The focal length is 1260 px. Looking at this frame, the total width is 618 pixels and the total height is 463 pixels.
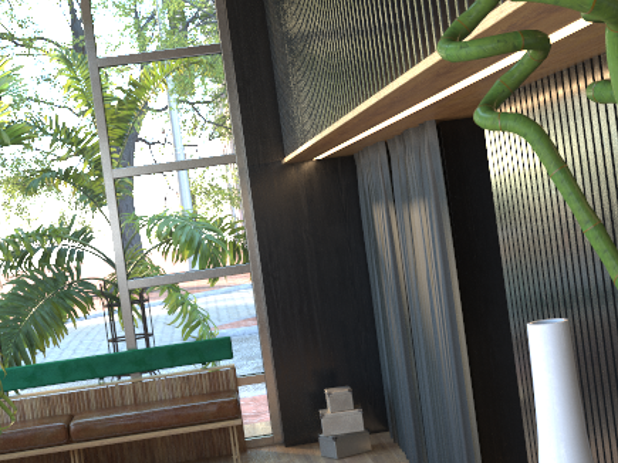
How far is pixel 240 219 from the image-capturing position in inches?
365

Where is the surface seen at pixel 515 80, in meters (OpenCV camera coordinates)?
(0.18, -0.13, 1.10)

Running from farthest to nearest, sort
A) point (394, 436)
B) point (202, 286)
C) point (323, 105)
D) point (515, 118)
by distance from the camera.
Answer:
point (202, 286) → point (394, 436) → point (323, 105) → point (515, 118)

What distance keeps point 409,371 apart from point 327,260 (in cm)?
169

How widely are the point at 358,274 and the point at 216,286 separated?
1.05m

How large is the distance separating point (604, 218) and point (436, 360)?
2859 millimetres

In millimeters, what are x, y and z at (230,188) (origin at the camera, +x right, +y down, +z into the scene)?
(-576, -320, 9282)

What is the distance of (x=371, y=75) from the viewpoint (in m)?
4.44

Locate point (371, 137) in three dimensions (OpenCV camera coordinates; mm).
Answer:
(332, -504, 6719)

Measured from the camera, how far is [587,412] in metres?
4.15

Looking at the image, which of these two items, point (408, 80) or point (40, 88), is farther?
point (40, 88)

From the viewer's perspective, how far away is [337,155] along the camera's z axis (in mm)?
8841

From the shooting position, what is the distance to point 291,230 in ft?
29.8

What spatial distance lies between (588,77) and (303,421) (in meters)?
5.80

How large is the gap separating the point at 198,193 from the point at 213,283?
2.19 feet

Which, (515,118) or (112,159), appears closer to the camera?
(515,118)

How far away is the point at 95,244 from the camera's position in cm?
920

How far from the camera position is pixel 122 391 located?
905 cm

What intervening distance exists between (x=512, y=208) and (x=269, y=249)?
443cm

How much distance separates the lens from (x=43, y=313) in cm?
917

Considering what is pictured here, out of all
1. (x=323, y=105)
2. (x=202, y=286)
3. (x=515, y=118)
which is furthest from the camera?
(x=202, y=286)

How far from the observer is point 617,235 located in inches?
142

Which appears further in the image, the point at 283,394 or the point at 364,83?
the point at 283,394
